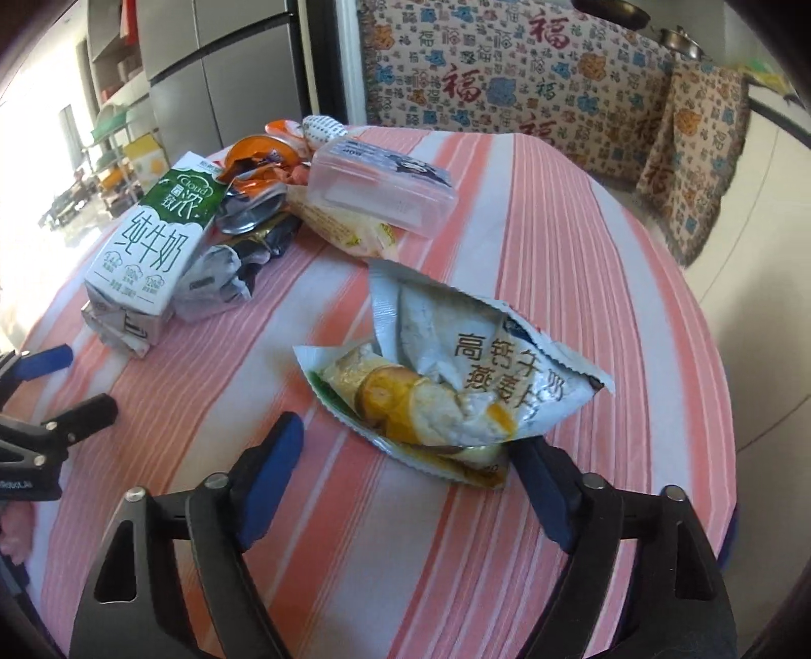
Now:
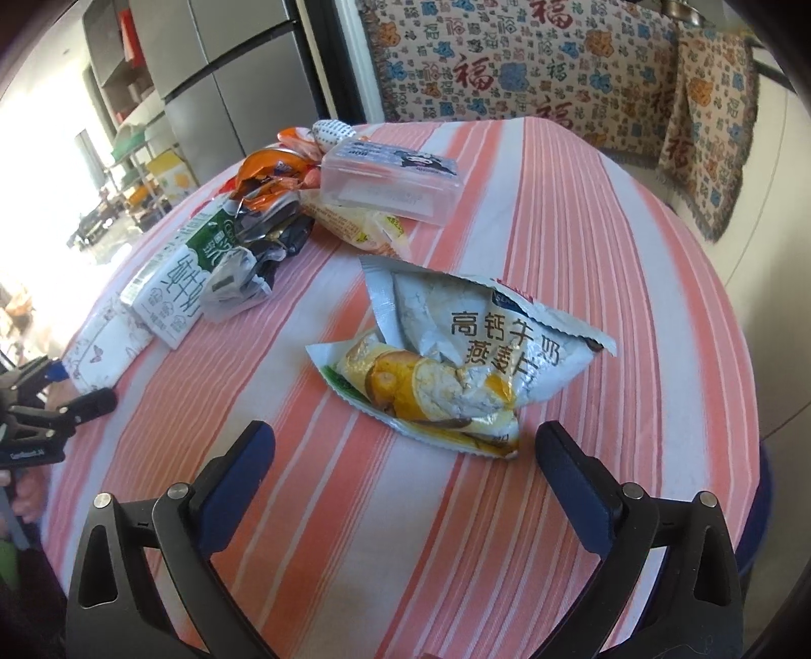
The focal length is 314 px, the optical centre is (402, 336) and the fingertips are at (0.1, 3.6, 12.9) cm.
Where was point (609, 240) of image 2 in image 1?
[600, 267]
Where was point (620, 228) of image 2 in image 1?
[610, 255]
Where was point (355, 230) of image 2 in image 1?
[346, 232]
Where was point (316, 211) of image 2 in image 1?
[303, 209]
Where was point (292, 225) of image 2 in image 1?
[279, 226]
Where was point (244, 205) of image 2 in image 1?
[234, 186]
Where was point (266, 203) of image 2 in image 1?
[256, 189]
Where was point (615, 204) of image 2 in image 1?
[604, 230]
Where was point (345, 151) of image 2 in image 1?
[339, 149]
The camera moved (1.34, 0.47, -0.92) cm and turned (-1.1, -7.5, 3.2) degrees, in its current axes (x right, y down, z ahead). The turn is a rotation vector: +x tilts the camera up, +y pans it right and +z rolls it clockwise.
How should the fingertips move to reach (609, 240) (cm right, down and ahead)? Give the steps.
In image 1: (600, 267)
Lens distortion: too large to triangulate
Depth by eye: about 15.3 cm
Right of the camera: about 12.5 cm
Down from the camera: about -5.8 cm
From the fingertips = (right, down, depth) - fingertips = (12.5, -5.8, 15.3) - (0.1, 3.6, 12.9) = (12.4, -9.4, 2.4) cm
Would closing now pinch that exact spot? no
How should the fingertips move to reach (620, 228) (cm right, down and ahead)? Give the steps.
In image 1: (610, 255)
Lens distortion: too large to triangulate
Depth by eye: about 15.8 cm
Right of the camera: about 14.0 cm
Down from the camera: about -7.0 cm
From the fingertips = (right, down, depth) - fingertips = (14.0, -7.0, 15.8) - (0.1, 3.6, 12.9) = (13.9, -10.6, 2.9) cm
Would closing now pinch that exact spot? no
